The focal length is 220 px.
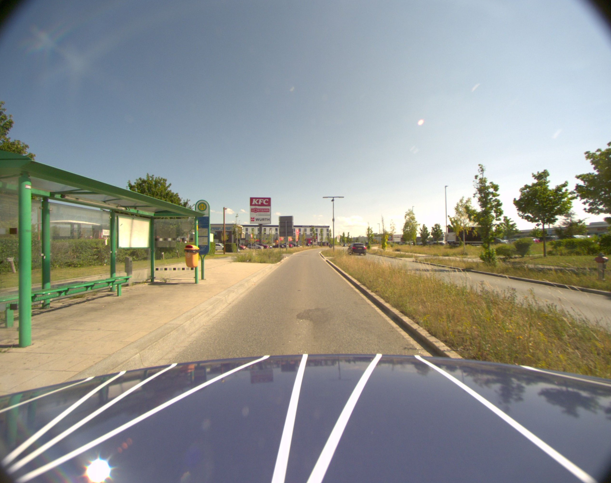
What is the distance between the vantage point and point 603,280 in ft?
26.4

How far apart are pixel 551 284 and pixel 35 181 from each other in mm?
14275

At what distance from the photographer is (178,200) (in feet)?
59.7

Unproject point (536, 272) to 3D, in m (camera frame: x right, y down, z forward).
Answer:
(10.79, 1.43, 10.15)

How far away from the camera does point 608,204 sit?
11151 mm

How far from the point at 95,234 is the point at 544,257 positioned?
82.0 ft

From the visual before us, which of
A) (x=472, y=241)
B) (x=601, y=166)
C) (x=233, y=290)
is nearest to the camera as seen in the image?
(x=233, y=290)

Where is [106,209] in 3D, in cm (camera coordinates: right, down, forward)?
(-519, -83, 571)

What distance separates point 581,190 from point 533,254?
28.0ft

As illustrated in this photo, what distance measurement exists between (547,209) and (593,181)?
5.31 m

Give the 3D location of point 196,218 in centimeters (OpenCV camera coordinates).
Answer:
(-359, -75, 724)

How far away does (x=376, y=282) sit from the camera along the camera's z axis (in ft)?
21.9

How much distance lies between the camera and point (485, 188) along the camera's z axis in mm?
12519

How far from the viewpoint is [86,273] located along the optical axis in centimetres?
940

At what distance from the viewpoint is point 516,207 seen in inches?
690

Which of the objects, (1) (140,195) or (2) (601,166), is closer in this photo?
(2) (601,166)

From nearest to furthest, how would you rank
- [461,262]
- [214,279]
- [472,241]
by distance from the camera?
[214,279]
[461,262]
[472,241]

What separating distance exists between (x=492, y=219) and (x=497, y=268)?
333cm

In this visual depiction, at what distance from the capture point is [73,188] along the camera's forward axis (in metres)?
3.33

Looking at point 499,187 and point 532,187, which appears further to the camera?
point 532,187

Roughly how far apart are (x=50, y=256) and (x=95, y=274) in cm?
298

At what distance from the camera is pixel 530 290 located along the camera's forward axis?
769 centimetres
